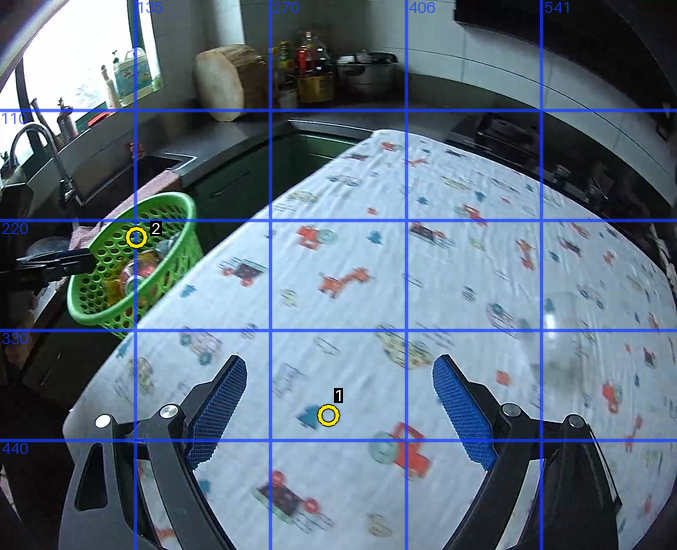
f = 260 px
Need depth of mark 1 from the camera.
17.0 centimetres
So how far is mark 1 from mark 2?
48.8 centimetres
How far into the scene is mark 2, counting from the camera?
39.3 centimetres
